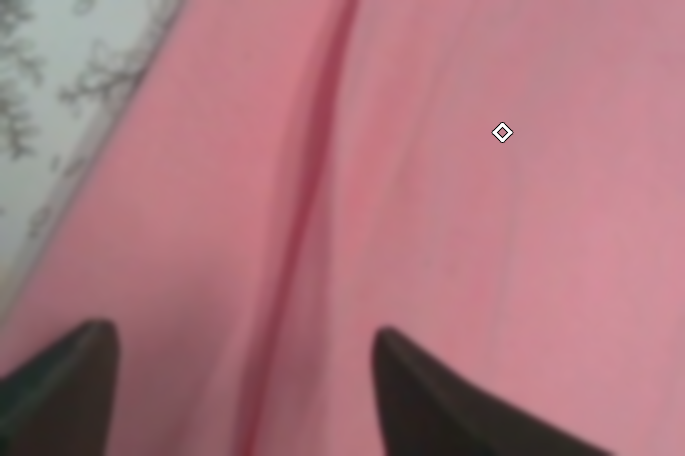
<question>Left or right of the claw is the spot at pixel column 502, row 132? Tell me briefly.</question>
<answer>Right, no doubt.</answer>
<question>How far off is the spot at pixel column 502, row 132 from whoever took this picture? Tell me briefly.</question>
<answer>Somewhere near 221 mm.</answer>
